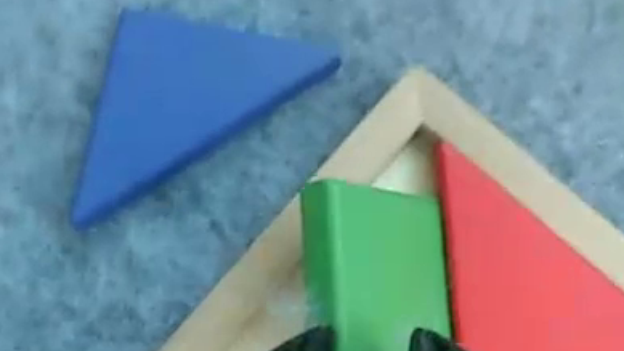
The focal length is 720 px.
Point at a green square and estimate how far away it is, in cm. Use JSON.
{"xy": [374, 242], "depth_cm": 13.0}
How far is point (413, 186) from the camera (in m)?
0.155
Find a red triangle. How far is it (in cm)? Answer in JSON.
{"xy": [581, 350], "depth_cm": 14.7}
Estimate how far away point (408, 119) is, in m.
0.154
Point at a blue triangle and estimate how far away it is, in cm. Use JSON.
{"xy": [185, 82], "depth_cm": 15.1}
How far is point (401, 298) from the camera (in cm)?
13.4
